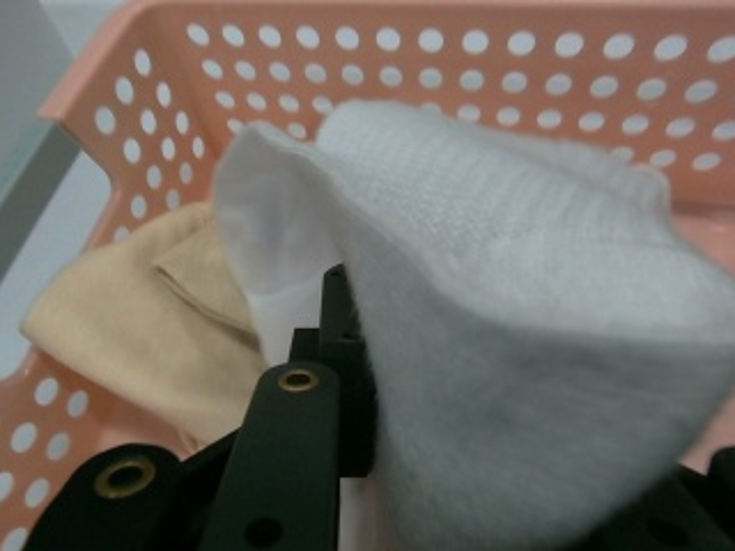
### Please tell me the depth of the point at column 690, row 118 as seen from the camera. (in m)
about 0.177 meters

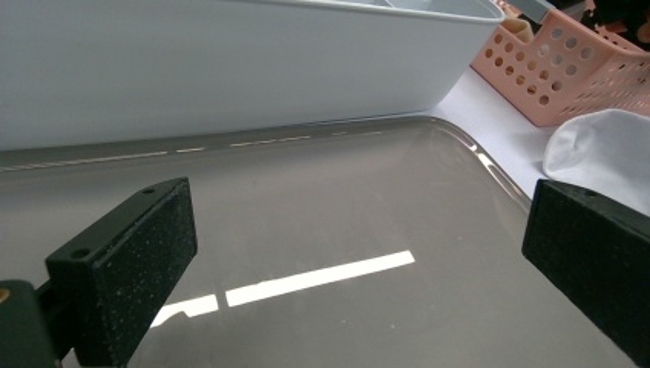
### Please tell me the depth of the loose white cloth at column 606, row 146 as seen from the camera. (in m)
about 0.257 meters

